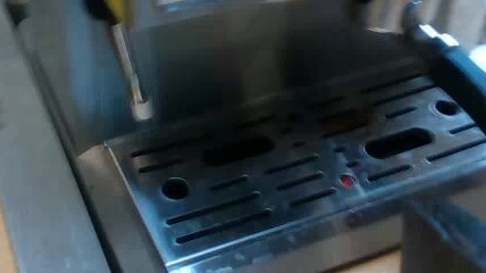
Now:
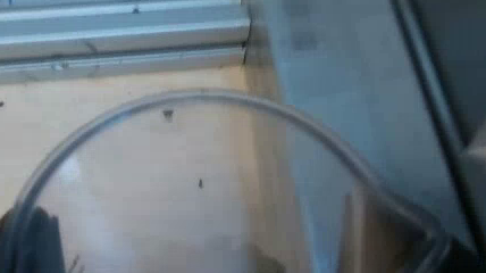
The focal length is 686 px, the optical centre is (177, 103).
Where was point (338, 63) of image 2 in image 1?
[15, 134]
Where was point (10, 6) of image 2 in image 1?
out of view
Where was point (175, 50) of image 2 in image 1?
out of view
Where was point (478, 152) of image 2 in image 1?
[82, 158]
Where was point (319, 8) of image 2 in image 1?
[6, 111]
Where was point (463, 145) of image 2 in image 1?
[75, 157]
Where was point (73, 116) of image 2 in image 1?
out of view
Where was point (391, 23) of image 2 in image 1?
[42, 111]
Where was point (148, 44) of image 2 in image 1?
out of view
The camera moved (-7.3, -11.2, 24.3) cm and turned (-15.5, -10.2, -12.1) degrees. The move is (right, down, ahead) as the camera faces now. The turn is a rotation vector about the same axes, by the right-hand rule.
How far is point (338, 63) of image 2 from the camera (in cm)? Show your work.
In image 1: (15, 134)
Lens distortion: small
Without the rotation = (15, 134) rotated by (15.5, 10.2, 12.1) degrees = (154, -74)
Parallax in x = 154 − 338 = -184 px
Pixels from centre = 154 − 177 = -23 px
Depth = (focal length × move right − pixels from centre × move ahead) / parallax = (686 × (-7.3) − (-23) × 24.3) / (-184) = (-5007.8 − (-558.9)) / (-184) = -4448.9 / (-184) = 24.2 cm
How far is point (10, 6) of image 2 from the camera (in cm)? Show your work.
In image 1: out of view, so can't triangulate
Depth by eye ≈ 28.4 cm
